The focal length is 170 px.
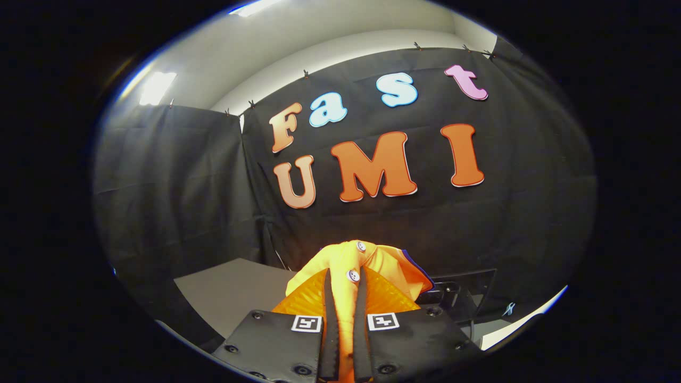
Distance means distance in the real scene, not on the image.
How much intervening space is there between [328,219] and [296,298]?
83.0cm

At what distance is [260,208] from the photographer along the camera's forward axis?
1.10m

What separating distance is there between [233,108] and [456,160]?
196.2 cm

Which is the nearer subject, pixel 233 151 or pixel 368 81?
pixel 368 81

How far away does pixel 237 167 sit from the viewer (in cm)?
101.3

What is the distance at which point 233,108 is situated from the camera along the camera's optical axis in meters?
1.28

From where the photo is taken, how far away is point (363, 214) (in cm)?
82.4

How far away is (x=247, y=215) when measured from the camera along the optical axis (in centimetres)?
102.7

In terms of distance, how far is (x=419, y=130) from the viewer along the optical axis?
0.68 metres

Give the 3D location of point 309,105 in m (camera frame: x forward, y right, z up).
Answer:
(0.907, -0.222, 0.627)

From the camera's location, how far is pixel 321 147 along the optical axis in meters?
0.88

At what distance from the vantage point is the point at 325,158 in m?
0.88

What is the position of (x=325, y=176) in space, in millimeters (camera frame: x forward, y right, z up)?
(888, -105, 101)

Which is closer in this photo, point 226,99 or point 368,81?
point 368,81

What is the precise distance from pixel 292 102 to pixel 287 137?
0.996 feet

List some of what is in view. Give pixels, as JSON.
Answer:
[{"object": "orange garment", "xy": [348, 260]}, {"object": "small pale blue clip", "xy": [509, 308]}]

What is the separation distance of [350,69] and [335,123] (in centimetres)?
45.9

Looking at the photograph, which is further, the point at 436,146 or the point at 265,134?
the point at 265,134
